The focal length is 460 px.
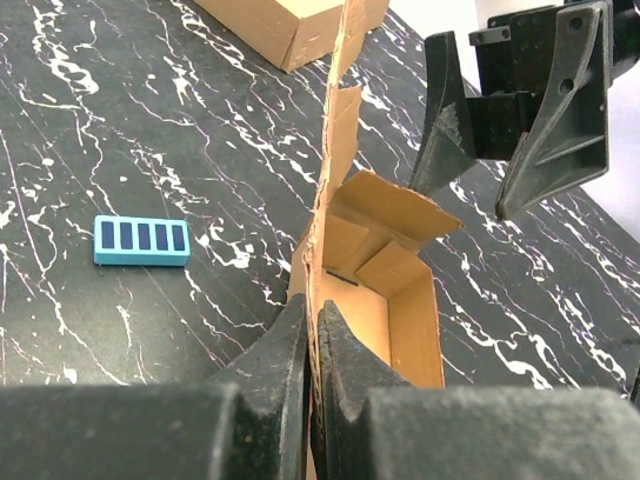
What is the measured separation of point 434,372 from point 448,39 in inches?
9.07

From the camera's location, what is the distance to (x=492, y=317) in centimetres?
41.9

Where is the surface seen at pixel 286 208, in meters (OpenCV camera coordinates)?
(-0.028, -0.026, 0.386)

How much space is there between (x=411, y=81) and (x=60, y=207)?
1.559 ft

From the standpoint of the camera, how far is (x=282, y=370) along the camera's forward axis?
0.086 metres

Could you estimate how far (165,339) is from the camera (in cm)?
27.9

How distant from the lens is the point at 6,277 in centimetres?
26.0

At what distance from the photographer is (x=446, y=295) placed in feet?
1.342

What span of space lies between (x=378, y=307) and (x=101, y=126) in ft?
0.833

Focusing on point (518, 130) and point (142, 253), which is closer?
point (142, 253)

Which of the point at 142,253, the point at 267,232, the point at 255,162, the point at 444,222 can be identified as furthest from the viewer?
the point at 255,162

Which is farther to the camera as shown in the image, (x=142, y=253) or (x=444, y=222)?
(x=444, y=222)

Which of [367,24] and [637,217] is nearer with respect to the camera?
[367,24]

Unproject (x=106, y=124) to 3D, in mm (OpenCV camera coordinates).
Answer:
(-165, -90, 357)

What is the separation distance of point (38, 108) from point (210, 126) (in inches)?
5.09

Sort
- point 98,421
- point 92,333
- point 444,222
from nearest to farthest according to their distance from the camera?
point 98,421 < point 92,333 < point 444,222

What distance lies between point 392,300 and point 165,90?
0.267m

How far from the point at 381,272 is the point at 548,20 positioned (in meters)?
0.196

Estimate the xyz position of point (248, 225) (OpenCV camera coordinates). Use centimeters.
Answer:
(-5.5, -1.1, 35.9)

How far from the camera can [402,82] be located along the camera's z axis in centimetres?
61.0

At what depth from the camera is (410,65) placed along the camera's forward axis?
0.652 meters

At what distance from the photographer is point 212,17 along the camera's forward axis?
50.7cm

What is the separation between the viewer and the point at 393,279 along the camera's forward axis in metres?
0.354
